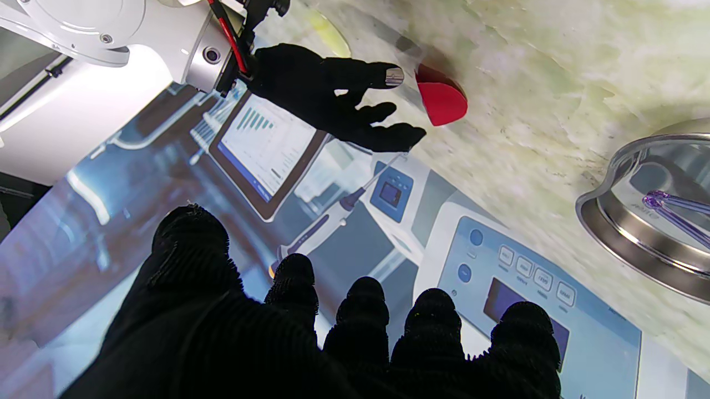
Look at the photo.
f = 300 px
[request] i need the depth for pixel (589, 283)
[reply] 456 millimetres
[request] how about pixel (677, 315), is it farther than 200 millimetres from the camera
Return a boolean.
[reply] true
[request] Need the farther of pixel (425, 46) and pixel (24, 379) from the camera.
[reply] pixel (24, 379)
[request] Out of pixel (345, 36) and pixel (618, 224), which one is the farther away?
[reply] pixel (345, 36)
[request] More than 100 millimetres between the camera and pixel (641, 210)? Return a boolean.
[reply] true
